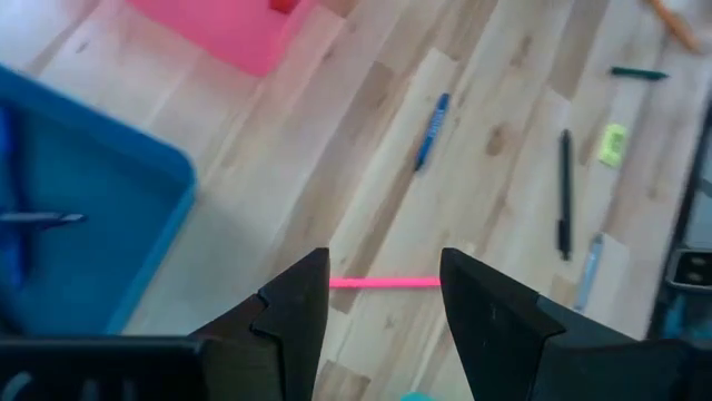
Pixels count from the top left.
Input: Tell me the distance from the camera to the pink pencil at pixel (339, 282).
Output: That's 31.8 cm.
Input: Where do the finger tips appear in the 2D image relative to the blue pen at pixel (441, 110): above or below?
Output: The finger tips appear below the blue pen at pixel (441, 110) in the 2D image.
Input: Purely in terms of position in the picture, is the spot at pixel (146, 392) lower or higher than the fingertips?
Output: In the picture, the spot at pixel (146, 392) appears lower than the fingertips.
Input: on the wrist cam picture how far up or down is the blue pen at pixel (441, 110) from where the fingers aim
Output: I'd say 1.9 cm up.
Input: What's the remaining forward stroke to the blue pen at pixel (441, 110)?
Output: Still 28.1 cm.
